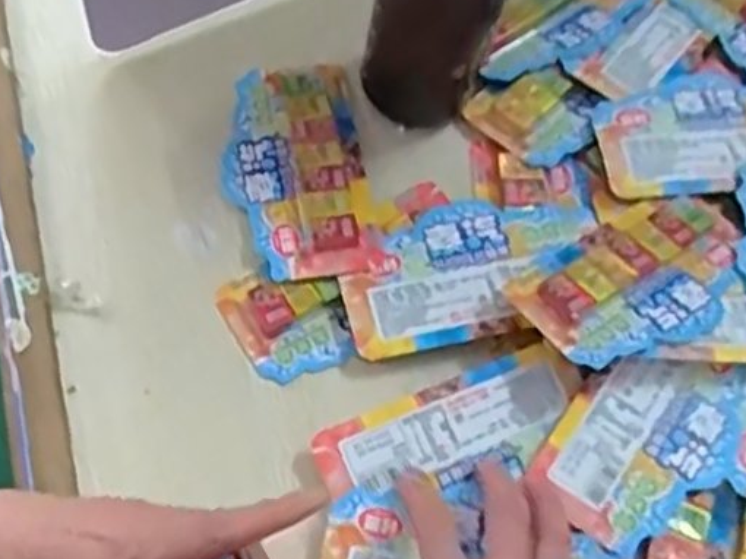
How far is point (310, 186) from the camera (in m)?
0.489
